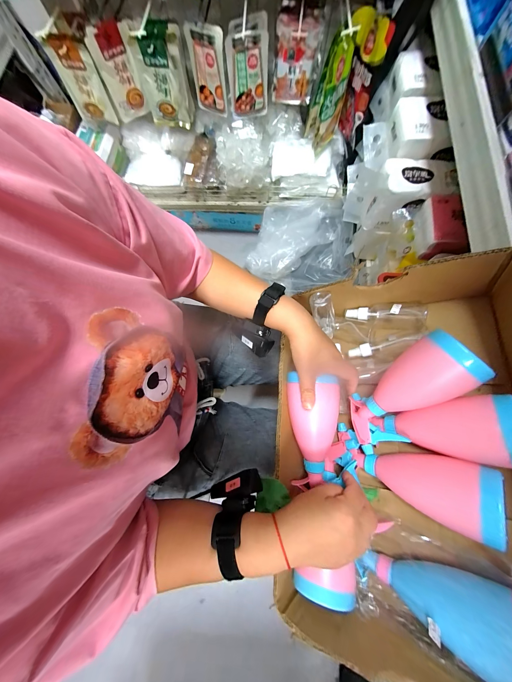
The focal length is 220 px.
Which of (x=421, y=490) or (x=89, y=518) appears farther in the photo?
(x=421, y=490)

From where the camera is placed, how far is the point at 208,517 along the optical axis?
28.9 centimetres

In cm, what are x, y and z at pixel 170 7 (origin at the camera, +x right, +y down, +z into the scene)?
(-28.4, -111.3, 73.5)

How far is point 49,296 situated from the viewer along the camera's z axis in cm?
15.8

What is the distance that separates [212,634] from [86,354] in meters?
1.08

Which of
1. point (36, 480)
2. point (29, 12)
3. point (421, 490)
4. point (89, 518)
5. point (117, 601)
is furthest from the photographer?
point (29, 12)

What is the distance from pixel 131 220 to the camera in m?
0.22

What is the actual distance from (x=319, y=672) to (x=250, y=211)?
156.5 cm

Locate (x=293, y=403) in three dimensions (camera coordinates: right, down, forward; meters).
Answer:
(0.060, 0.101, 0.354)

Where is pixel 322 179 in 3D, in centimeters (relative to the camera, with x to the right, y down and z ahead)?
(25.5, -61.4, 83.9)

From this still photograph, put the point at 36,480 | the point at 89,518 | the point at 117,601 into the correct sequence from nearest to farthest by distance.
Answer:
the point at 36,480
the point at 89,518
the point at 117,601

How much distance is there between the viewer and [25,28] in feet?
2.16

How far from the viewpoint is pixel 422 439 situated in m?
0.32

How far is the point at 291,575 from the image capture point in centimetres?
31.7

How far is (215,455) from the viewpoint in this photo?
1.418ft

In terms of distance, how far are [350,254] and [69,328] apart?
0.88 metres

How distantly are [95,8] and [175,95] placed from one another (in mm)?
372

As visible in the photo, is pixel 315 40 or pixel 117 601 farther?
pixel 315 40

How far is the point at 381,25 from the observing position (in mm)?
566

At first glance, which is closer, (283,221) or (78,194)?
(78,194)

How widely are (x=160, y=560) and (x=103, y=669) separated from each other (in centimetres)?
99.2

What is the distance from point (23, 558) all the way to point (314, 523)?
25.3cm

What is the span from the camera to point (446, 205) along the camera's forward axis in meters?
0.54
